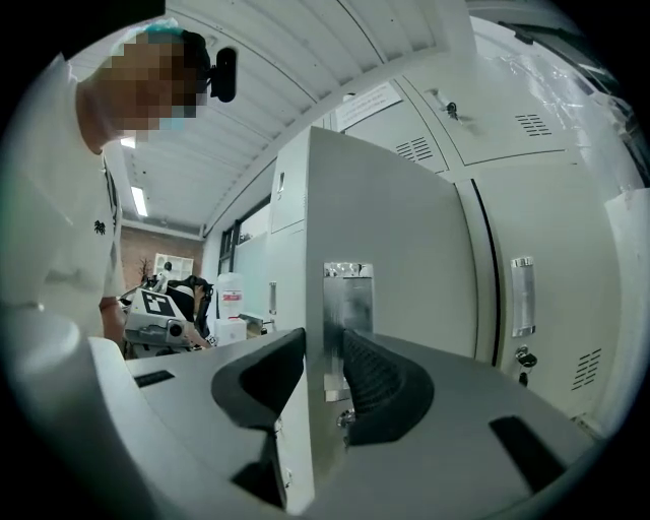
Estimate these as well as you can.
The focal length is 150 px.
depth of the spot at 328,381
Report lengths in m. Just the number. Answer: 0.1
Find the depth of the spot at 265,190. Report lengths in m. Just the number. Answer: 2.2
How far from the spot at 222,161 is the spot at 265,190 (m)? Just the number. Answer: 0.8
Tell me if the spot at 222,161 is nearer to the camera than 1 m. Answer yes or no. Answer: no
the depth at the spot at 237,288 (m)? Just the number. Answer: 1.5
